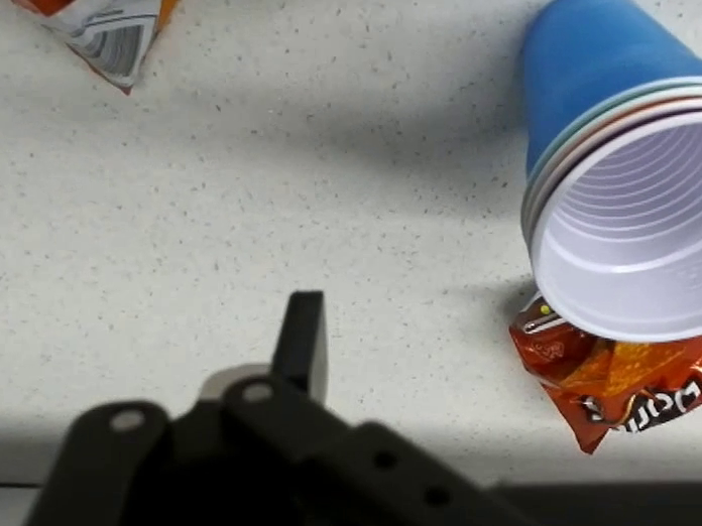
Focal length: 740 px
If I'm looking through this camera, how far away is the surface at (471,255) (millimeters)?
approximately 405 millimeters
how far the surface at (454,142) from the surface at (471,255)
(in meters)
approximately 0.073 meters
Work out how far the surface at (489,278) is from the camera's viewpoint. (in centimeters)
approximately 41.5 centimeters
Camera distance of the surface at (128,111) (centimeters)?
approximately 35.7 centimeters
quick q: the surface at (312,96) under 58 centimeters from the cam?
yes
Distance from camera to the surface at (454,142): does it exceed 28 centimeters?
yes
